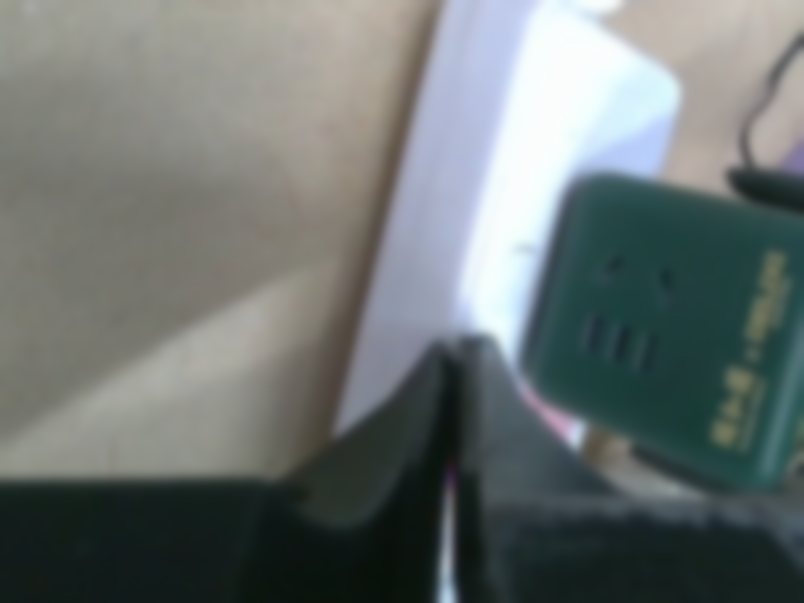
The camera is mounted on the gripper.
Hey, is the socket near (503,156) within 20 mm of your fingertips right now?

No.

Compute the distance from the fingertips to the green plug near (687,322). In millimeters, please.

roughly 45 mm

